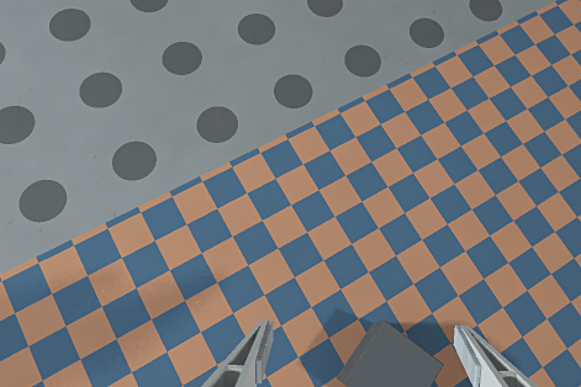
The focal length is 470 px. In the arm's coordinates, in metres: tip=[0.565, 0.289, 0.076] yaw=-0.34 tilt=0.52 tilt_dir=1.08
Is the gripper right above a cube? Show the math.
Cube: pixel (390, 372)
Spot straight below the gripper: (328, 338)
Offset right in the picture ≈ 0.030 m
Offset up in the picture ≈ -0.018 m
Picture right, in the arm's axes = (cos(yaw), sin(yaw)) = (cos(-0.34), sin(-0.34)) = (0.943, -0.333)
Picture up, in the arm's axes = (-sin(yaw), cos(yaw)) = (0.333, 0.943)
Move = offset right × picture right + offset up × picture up = 0.030 × (0.943, -0.333) + (-0.018) × (0.333, 0.943) = (0.022, -0.027) m
Target = tip + move = (0.565, 0.289) + (0.022, -0.027) = (0.587, 0.262) m
Length of the move = √(0.022² + (-0.027)²) = 0.035 m
Lined up (within 0.02 m)? 0.035 ≥ 0.02, so no
